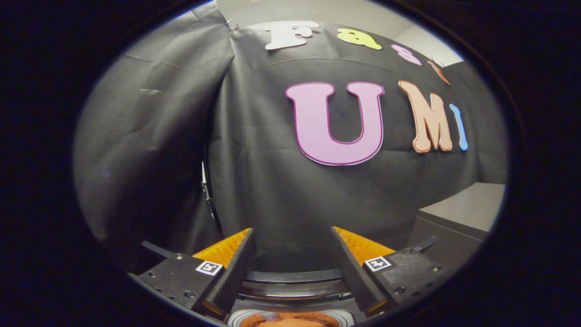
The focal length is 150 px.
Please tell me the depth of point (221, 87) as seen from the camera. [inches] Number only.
13.3
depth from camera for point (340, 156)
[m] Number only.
0.406
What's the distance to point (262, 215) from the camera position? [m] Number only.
0.430
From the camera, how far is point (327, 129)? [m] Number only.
0.402
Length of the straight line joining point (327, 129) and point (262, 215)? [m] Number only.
0.354
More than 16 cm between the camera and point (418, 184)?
yes
